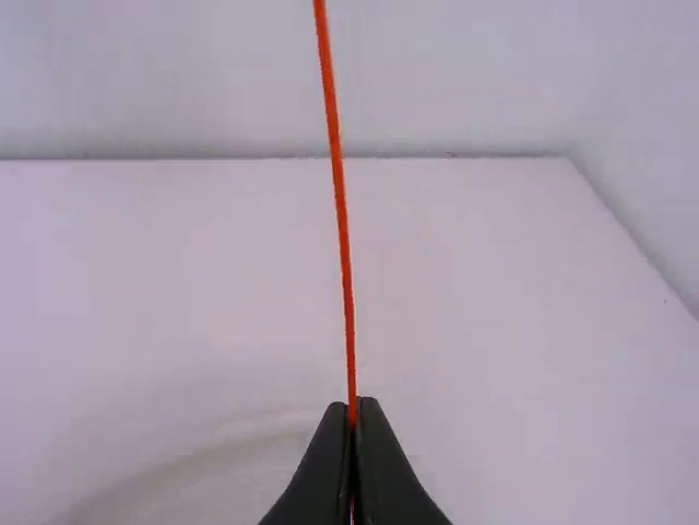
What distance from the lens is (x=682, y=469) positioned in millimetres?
402

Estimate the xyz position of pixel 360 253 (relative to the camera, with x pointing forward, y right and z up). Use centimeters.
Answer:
(40.5, 0.9, 1.3)

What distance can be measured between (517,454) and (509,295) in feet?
0.53

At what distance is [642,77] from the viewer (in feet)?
1.90

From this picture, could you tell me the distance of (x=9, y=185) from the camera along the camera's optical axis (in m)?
0.32

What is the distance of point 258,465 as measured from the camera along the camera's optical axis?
0.882 feet

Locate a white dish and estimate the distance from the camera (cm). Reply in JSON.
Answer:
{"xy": [153, 465], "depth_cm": 25.0}

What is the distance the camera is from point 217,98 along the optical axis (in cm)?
37.6

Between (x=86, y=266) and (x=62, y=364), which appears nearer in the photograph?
(x=62, y=364)

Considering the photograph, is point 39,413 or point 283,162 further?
point 283,162

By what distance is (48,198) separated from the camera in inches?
12.70

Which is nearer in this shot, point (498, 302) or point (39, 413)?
point (39, 413)

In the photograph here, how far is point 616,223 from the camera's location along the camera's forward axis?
62.2cm

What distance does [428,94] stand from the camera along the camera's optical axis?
47.3 cm

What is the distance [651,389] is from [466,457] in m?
0.26

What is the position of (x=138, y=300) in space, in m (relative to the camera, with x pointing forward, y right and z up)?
(0.304, -0.152, -0.023)

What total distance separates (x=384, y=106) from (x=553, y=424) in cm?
35.4

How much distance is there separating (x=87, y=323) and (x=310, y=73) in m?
0.28
